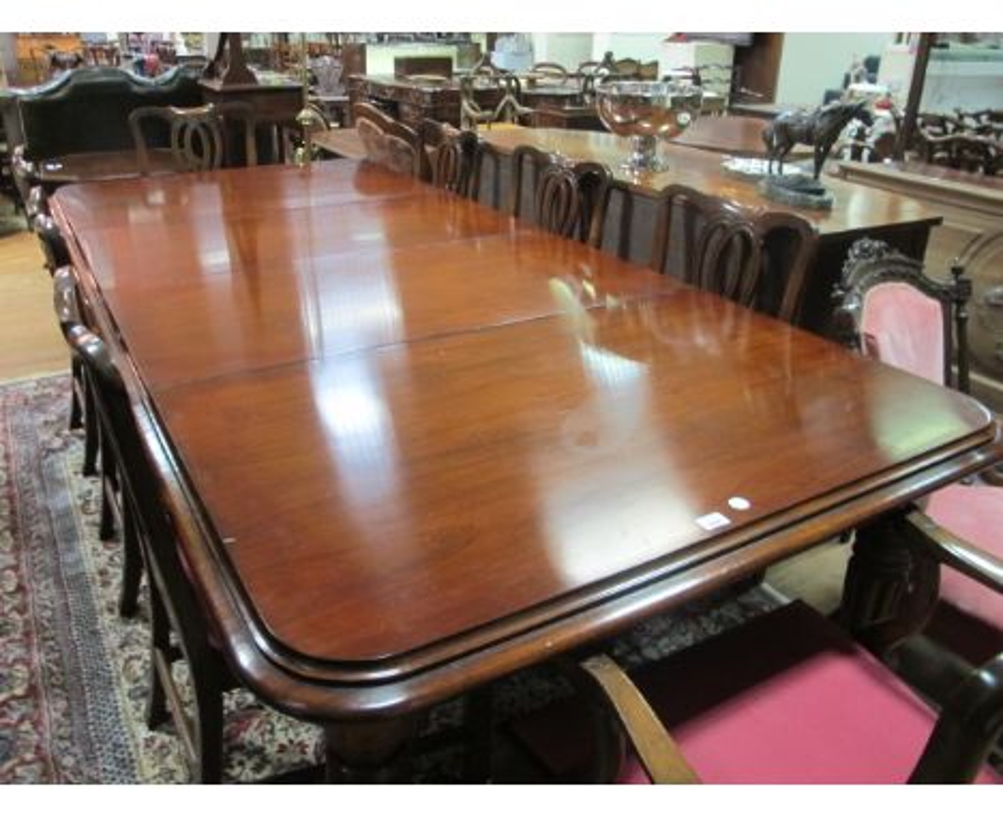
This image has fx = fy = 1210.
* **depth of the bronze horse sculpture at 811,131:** 3.36 m
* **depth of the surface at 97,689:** 2.90 m
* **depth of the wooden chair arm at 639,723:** 1.88 m
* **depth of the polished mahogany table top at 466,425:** 2.31 m
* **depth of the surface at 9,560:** 3.37 m
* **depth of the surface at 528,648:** 1.82 m
